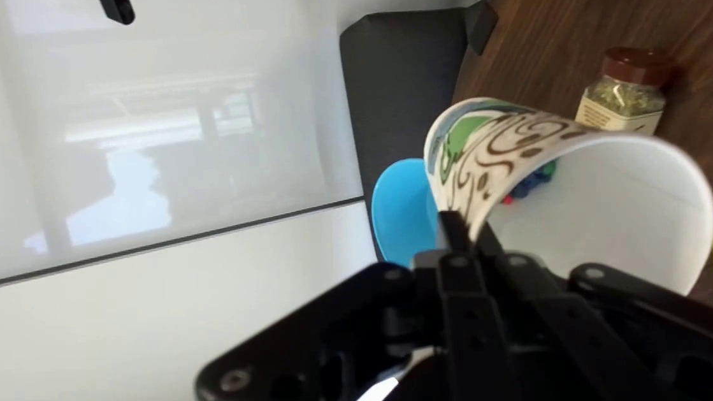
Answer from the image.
- Check if the surface at (492, 109) is closer to camera than the surface at (370, 233). Write 1 for yes and 0 for no.
- 1
- Tell me how far it is between the surface at (124, 63) and the surface at (211, 72). Tell me briefly.
- About 0.26 meters apart.
- How far is the surface at (93, 184) from me, looking through this camera? Answer in a sentence.
- It's roughly 1.55 meters from the lens.
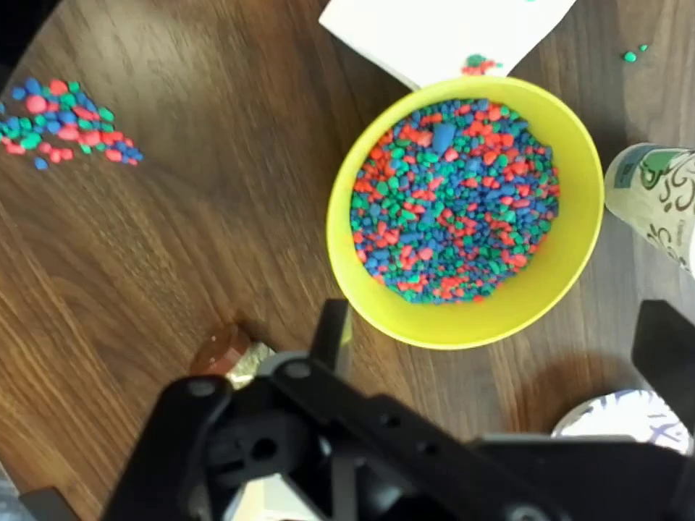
- Tell me how far it is between the surface at (297, 190) and the surface at (514, 217). Tell me briefly.
- About 0.15 meters apart.
- How far is the surface at (83, 215) from me, looking through this camera? Answer in a sentence.
- It's roughly 0.35 meters from the lens.
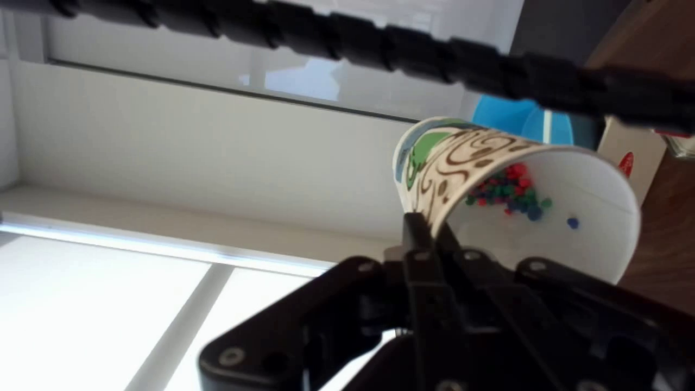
- Tell me how far it is between the surface at (16, 98) and the surface at (49, 250). Tell me briefly.
- About 0.79 meters apart.
- How far is the surface at (310, 75) from me, looking through this camera? Answer in a sentence.
- It's roughly 1.76 meters from the lens.
